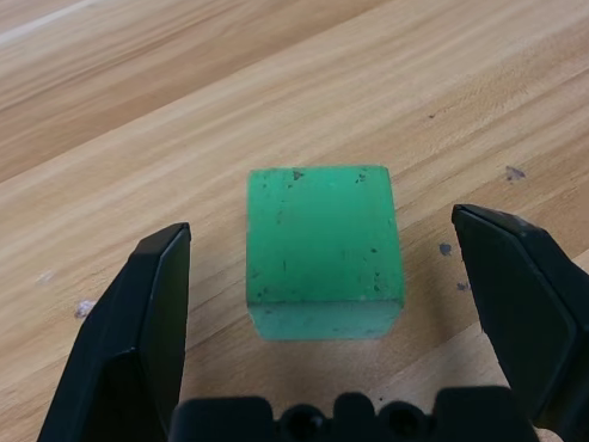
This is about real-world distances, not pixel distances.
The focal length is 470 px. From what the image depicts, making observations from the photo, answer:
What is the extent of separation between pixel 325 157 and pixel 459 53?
0.258 ft

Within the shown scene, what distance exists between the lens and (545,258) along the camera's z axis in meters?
0.093

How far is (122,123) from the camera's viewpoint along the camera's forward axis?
187mm

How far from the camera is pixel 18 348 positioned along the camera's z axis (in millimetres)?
144

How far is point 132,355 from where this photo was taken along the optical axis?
0.247ft

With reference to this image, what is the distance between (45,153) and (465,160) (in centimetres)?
16.2

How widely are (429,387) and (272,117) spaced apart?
0.369ft

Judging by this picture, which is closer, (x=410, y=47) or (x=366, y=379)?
(x=366, y=379)

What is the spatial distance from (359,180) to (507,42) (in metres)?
0.123

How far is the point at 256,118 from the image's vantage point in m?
0.187

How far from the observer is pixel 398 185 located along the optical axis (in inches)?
6.77

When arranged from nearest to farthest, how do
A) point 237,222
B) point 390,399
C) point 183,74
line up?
point 390,399 < point 237,222 < point 183,74

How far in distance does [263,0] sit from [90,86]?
0.091 metres

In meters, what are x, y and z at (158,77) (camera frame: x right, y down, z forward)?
(-0.059, -0.062, 0.199)

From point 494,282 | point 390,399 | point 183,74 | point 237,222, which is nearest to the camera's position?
point 494,282

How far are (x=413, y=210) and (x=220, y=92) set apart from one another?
9.2 cm

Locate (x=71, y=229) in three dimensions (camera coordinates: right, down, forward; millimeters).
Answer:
(-80, 3, 164)

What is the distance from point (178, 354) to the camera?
10.1 centimetres

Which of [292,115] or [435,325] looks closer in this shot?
[435,325]

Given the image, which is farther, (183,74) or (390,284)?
(183,74)

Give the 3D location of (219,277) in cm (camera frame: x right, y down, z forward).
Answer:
(-2.5, 1.9, 15.5)

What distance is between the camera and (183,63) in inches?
7.98

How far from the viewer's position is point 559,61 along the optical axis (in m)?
0.197
